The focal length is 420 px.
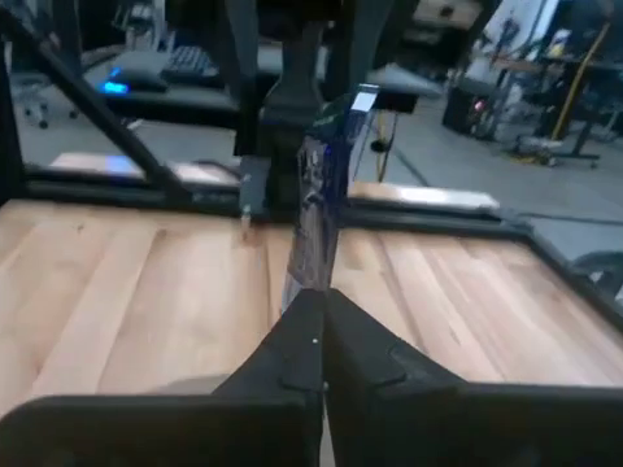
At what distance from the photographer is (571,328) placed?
19.02 inches

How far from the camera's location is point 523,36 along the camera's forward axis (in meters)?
4.55

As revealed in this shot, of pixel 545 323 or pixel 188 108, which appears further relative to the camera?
pixel 188 108

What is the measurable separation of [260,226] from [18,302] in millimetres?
291

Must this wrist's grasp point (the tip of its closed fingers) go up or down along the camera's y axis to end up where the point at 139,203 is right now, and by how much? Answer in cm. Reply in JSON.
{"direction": "up", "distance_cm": 6.0}

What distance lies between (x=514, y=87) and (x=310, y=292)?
202.43 inches

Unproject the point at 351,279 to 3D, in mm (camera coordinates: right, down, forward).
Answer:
(44, 53, 493)

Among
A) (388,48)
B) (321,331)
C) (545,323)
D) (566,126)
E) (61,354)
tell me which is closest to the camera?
(321,331)

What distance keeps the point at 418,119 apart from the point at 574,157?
5.399 ft

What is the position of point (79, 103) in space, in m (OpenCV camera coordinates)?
(-0.274, -0.154, 0.475)

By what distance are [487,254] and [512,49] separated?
4.88 metres

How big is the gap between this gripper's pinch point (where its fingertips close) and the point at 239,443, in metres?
0.07

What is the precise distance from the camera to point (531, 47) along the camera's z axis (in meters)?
4.49

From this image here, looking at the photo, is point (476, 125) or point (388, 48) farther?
point (476, 125)

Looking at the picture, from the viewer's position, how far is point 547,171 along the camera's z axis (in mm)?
4075

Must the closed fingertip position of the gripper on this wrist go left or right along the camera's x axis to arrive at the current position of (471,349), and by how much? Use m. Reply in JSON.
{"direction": "right", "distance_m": 0.153}

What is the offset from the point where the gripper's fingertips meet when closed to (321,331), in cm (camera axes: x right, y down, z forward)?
(0.0, -0.1, -2.9)

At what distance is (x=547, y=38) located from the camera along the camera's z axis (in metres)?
4.39

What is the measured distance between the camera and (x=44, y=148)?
2.62 m

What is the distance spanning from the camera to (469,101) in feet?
15.11

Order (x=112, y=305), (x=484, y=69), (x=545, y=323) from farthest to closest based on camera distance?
1. (x=484, y=69)
2. (x=545, y=323)
3. (x=112, y=305)

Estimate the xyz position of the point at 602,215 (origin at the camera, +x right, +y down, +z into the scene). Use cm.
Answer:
(214.9, -12.9, 328.1)

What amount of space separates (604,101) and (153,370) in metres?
5.14

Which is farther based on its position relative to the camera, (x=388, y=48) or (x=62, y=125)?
(x=62, y=125)

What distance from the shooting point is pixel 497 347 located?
433 mm

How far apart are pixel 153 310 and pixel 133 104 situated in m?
0.58

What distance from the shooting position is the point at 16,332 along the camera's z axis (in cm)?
33.2
